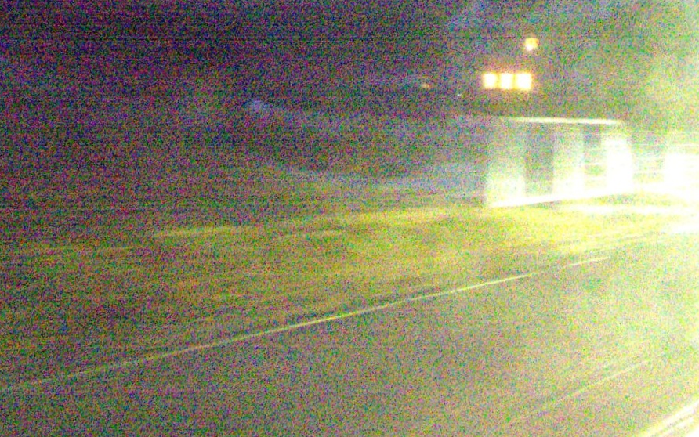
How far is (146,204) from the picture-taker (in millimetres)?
6283

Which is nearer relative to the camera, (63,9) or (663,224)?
(663,224)

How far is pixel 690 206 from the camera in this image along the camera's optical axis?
11251 mm

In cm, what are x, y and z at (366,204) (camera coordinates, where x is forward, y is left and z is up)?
(833, -16, 15)

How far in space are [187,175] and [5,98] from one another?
4.20 m

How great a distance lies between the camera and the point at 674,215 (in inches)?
419

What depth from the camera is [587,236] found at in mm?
8802

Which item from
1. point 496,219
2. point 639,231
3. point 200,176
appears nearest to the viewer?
point 496,219

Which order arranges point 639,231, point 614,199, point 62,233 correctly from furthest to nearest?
point 614,199
point 639,231
point 62,233

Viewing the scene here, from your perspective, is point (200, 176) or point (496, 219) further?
point (200, 176)

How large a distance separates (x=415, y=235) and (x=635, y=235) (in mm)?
3410

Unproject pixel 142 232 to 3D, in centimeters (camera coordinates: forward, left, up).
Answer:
(627, 169, -11)

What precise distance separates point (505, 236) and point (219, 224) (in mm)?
2847

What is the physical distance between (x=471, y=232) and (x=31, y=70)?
404 inches

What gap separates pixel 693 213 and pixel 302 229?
6.38 meters

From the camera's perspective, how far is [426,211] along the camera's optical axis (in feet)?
26.5

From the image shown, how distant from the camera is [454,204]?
889cm

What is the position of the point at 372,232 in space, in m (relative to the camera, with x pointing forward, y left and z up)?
(6.89, -0.19, -0.11)

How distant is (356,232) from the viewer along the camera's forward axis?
6869 millimetres

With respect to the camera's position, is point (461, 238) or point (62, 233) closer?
point (62, 233)

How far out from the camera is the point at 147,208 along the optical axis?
7094 millimetres

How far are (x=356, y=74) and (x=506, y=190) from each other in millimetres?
24800

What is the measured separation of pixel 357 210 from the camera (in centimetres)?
757
